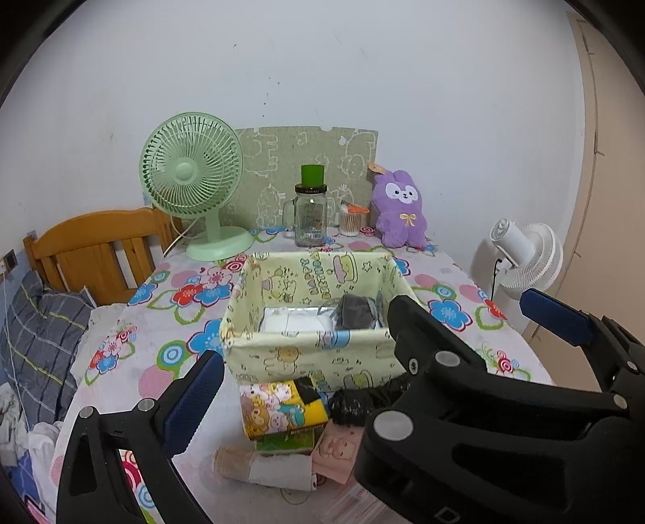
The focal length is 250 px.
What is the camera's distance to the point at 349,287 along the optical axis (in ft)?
1.16

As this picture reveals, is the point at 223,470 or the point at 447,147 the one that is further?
the point at 447,147

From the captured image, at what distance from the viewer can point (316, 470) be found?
0.563ft

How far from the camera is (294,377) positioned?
0.758ft

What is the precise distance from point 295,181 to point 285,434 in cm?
60.0

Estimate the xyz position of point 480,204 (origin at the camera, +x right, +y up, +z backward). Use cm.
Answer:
(54.1, 27.0, -71.5)

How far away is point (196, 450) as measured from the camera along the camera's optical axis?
0.604ft

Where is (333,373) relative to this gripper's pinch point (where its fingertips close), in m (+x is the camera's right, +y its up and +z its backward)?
(0.009, -0.057, -0.105)

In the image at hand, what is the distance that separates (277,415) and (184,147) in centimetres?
44.2

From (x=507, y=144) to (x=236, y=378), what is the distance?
1.01 metres

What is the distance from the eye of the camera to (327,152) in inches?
23.46

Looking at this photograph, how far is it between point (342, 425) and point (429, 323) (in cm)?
18.8

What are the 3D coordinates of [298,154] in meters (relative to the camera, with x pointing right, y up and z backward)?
(-0.070, 0.334, -0.592)

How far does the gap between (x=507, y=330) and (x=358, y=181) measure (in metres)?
0.53

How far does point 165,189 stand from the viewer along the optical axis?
0.38 m

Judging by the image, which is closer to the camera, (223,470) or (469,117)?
(223,470)

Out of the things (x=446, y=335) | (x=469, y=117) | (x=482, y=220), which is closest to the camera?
(x=446, y=335)

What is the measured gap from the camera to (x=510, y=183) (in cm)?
67.5

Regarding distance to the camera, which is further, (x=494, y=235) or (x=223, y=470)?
(x=494, y=235)

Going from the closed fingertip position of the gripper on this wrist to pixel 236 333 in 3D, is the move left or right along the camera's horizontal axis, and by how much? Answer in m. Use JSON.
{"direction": "left", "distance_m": 0.076}

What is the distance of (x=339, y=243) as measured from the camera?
1.969ft

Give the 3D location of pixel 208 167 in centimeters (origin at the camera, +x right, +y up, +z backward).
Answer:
(-21.1, 20.6, -37.8)

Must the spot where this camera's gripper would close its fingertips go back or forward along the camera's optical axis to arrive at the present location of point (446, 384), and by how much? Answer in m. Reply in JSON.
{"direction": "back", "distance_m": 0.079}

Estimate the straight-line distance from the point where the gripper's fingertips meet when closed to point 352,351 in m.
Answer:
0.10

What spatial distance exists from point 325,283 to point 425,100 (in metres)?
0.61

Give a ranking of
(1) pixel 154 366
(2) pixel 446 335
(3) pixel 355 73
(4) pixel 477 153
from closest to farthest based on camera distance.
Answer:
(2) pixel 446 335 → (1) pixel 154 366 → (3) pixel 355 73 → (4) pixel 477 153

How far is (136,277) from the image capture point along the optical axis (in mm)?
672
